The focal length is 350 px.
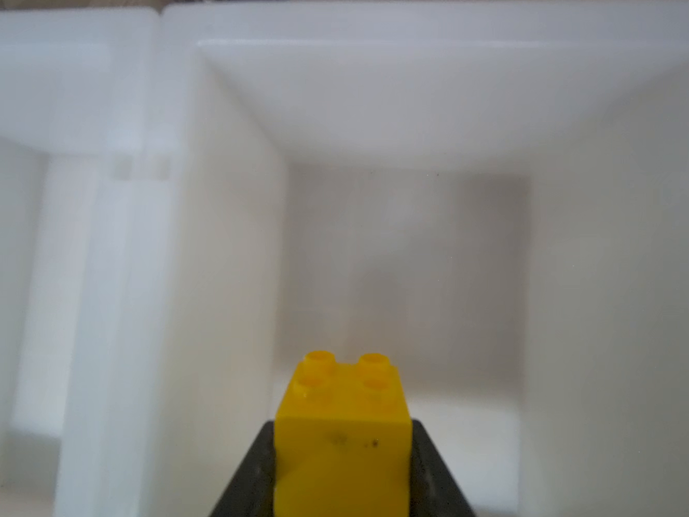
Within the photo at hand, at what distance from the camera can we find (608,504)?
0.085m

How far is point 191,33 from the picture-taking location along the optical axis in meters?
0.077

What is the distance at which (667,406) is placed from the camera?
0.069 metres

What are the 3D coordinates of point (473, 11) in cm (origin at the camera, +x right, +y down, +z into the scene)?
(2.6, -4.7, 6.9)

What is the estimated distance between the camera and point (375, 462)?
77 millimetres

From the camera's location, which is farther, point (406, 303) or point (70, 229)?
point (70, 229)

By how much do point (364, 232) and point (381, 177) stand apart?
2.2 centimetres

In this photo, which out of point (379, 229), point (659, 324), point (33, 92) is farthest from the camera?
point (379, 229)

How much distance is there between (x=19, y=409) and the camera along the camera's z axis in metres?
0.161

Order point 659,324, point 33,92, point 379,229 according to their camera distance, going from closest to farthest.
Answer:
point 659,324 → point 33,92 → point 379,229

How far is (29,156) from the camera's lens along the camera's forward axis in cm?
15.7

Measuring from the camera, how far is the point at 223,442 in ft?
0.337

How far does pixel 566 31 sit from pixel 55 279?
20.8cm

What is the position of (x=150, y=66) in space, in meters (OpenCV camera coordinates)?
(-0.044, -0.041, 0.078)

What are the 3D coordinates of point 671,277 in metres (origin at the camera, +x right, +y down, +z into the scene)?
(0.064, 0.003, 0.069)

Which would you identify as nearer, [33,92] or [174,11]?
[174,11]

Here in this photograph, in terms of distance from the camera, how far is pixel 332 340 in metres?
0.143

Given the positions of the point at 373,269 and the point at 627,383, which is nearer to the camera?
the point at 627,383

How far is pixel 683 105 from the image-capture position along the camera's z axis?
0.222 feet

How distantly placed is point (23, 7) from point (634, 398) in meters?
0.296

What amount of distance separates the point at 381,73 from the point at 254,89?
0.033m

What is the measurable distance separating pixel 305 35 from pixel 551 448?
0.133 metres

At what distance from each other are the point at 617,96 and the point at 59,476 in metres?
0.145
